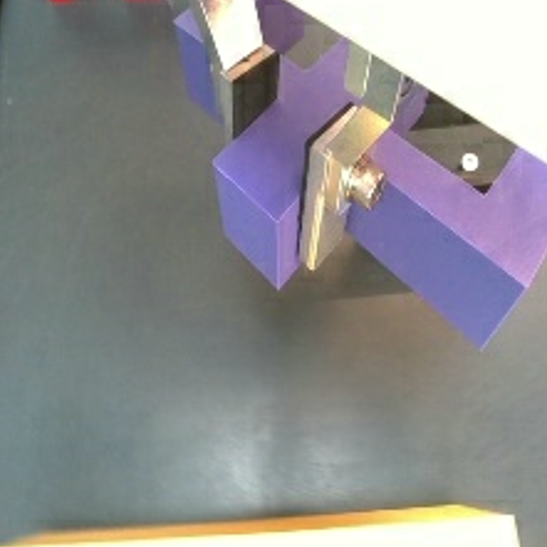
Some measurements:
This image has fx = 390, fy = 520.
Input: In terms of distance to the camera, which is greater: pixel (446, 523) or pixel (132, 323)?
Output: pixel (132, 323)
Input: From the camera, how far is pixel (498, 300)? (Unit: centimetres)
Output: 12.7 cm
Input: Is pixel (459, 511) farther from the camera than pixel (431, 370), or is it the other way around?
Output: pixel (431, 370)
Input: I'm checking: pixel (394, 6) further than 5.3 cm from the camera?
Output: yes
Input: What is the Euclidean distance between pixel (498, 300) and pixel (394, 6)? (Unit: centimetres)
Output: 8.7 cm
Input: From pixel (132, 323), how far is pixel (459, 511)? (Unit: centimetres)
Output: 19.9 cm
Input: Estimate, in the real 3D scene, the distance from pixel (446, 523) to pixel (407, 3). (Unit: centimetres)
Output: 16.0 cm
